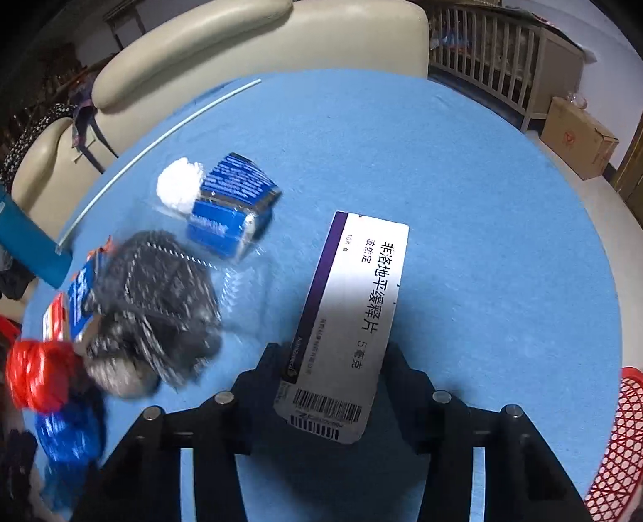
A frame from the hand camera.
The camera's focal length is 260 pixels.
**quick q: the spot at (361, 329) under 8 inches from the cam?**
yep

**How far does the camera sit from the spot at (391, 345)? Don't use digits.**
four inches

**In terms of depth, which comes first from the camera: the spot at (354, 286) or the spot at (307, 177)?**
the spot at (354, 286)

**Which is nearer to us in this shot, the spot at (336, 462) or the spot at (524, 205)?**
the spot at (336, 462)

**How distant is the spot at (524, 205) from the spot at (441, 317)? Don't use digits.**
five inches

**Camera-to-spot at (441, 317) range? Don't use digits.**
five inches

